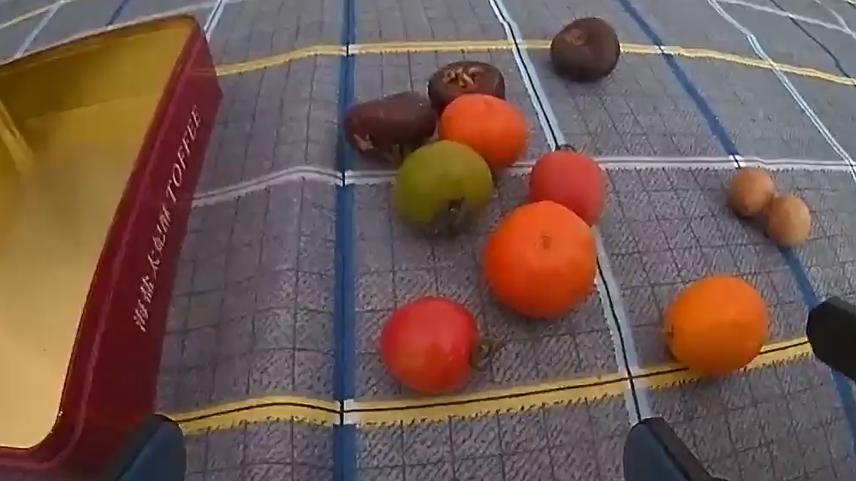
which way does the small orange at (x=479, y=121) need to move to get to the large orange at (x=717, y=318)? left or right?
right
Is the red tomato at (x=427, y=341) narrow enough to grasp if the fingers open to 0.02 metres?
no
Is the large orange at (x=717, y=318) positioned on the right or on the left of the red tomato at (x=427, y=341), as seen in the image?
right
